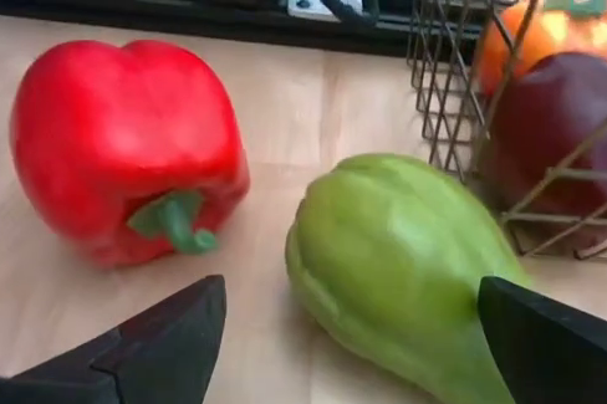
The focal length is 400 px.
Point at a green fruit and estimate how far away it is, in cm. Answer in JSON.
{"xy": [402, 274], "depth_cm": 11.4}
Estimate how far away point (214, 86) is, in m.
0.139
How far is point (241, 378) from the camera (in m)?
0.140
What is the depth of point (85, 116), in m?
0.116
